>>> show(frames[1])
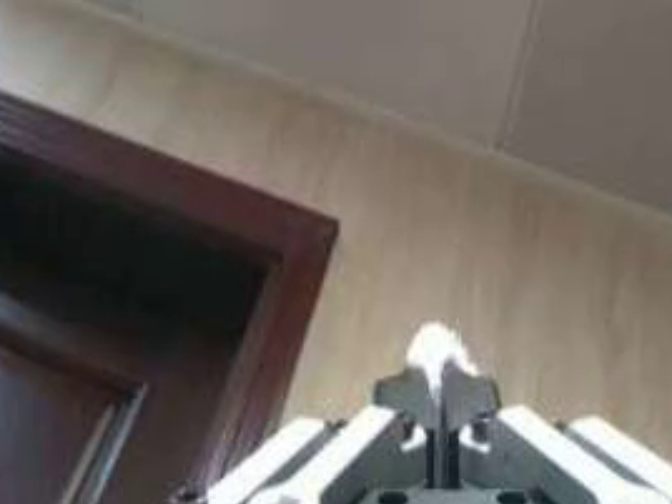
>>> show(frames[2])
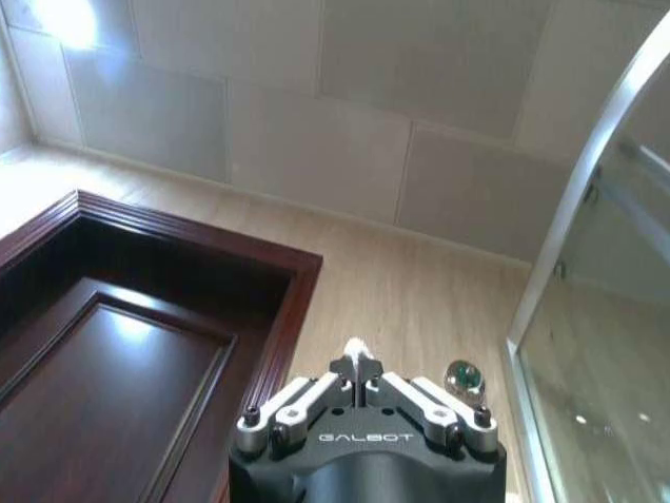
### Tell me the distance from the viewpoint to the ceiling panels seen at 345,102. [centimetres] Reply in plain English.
The ceiling panels seen at 345,102 have a depth from the camera of 107.4 cm.

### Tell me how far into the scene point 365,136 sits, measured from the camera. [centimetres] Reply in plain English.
In this image, the depth of point 365,136 is roughly 110.3 cm.

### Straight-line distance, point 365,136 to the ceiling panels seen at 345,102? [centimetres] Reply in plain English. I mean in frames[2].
Measured point to point, point 365,136 and the ceiling panels seen at 345,102 are 10.1 cm apart.

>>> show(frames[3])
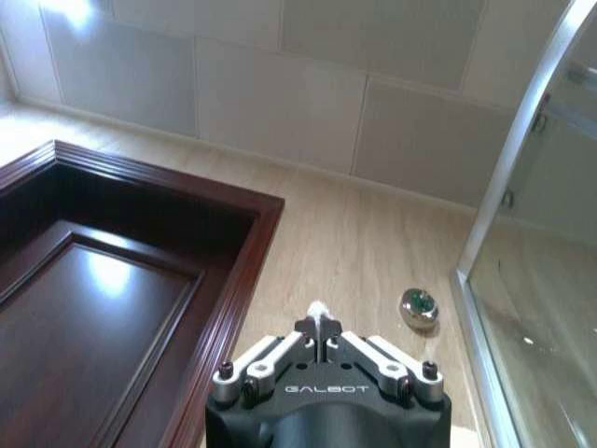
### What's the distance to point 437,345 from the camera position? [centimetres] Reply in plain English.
Measured from the camera, point 437,345 is 71.3 cm away.

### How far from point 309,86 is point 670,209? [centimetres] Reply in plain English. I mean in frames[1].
The vector from point 670,209 to point 309,86 has a length of 59.3 cm.

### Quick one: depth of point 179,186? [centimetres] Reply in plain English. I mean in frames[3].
The depth of point 179,186 is 97.5 cm.

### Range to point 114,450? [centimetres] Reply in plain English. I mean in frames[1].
The distance from the camera to point 114,450 is 106.7 cm.

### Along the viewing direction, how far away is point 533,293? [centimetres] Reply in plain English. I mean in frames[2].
The depth of point 533,293 is 80.4 cm.

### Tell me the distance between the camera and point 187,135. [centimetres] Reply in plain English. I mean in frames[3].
Point 187,135 is at a depth of 123.1 cm.

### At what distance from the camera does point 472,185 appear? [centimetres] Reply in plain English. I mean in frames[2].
Point 472,185 appears at a camera distance of 108.8 cm.

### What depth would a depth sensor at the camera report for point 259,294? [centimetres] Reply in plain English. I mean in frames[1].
The photo places point 259,294 at a depth of 113.8 cm.

